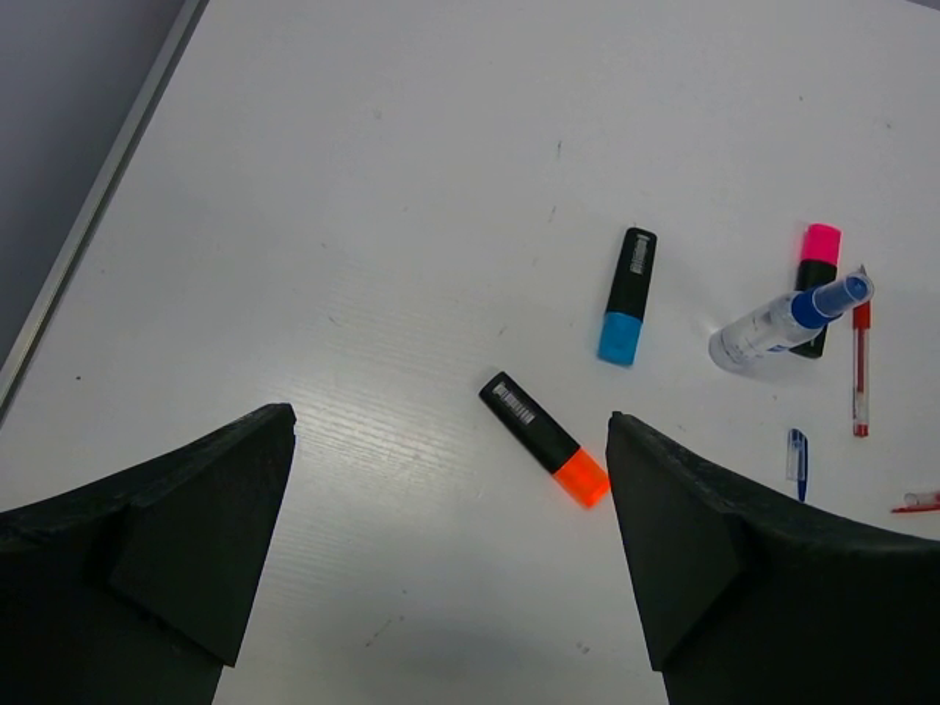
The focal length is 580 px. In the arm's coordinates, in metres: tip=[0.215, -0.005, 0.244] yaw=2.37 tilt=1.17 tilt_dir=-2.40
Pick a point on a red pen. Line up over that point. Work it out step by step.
Red pen: pixel (862, 366)
Where the gripper would land: (414, 483)
Gap right in the image ≈ 0.333 m
Gap up in the image ≈ 0.089 m
Image right, in the arm's axes = (cos(yaw), sin(yaw)) = (cos(2.37), sin(2.37)) = (-0.717, 0.697)
Image up, in the arm's axes = (-sin(yaw), cos(yaw)) = (-0.697, -0.717)
Move = gap right * image right + gap up * image up = 0.333 * (-0.717, 0.697) + 0.089 * (-0.697, -0.717) = (-0.301, 0.168) m
Target = tip + move = (0.215, -0.005) + (-0.301, 0.168) = (-0.086, 0.163) m
Distance to move = sqrt((-0.301)^2 + 0.168^2) = 0.345 m
Lined up to begin with (within 0.02 m)? 0.345 >= 0.02, so no
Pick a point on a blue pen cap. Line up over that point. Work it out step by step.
Blue pen cap: pixel (622, 329)
Where the gripper would land: (414, 483)
Gap right in the image ≈ 0.139 m
Gap up in the image ≈ 0.105 m
Image right, in the arm's axes = (cos(yaw), sin(yaw)) = (cos(2.37), sin(2.37)) = (-0.717, 0.697)
Image up, in the arm's axes = (-sin(yaw), cos(yaw)) = (-0.697, -0.717)
Move = gap right * image right + gap up * image up = 0.139 * (-0.717, 0.697) + 0.105 * (-0.697, -0.717) = (-0.173, 0.022) m
Target = tip + move = (0.215, -0.005) + (-0.173, 0.022) = (0.042, 0.017) m
Distance to move = sqrt((-0.173)^2 + 0.022^2) = 0.174 m
Lined up to begin with (within 0.02 m)? 0.174 >= 0.02, so no
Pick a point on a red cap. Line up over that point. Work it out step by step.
Red cap: pixel (824, 238)
Where the gripper would land: (414, 483)
Gap right in the image ≈ 0.305 m
Gap up in the image ≈ 0.185 m
Image right, in the arm's axes = (cos(yaw), sin(yaw)) = (cos(2.37), sin(2.37)) = (-0.717, 0.697)
Image up, in the arm's axes = (-sin(yaw), cos(yaw)) = (-0.697, -0.717)
Move = gap right * image right + gap up * image up = 0.305 * (-0.717, 0.697) + 0.185 * (-0.697, -0.717) = (-0.348, 0.080) m
Target = tip + move = (0.215, -0.005) + (-0.348, 0.080) = (-0.133, 0.075) m
Distance to move = sqrt((-0.348)^2 + 0.080^2) = 0.357 m
Lined up to begin with (within 0.02 m)? 0.357 >= 0.02, so no
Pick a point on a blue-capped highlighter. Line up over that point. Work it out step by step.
Blue-capped highlighter: pixel (635, 268)
Where the gripper would land: (414, 483)
Gap right in the image ≈ 0.152 m
Gap up in the image ≈ 0.152 m
Image right, in the arm's axes = (cos(yaw), sin(yaw)) = (cos(2.37), sin(2.37)) = (-0.717, 0.697)
Image up, in the arm's axes = (-sin(yaw), cos(yaw)) = (-0.697, -0.717)
Move = gap right * image right + gap up * image up = 0.152 * (-0.717, 0.697) + 0.152 * (-0.697, -0.717) = (-0.215, -0.003) m
Target = tip + move = (0.215, -0.005) + (-0.215, -0.003) = (0.000, -0.008) m
Distance to move = sqrt((-0.215)^2 + (-0.003)^2) = 0.215 m
Lined up to begin with (within 0.02 m)? 0.215 >= 0.02, so no
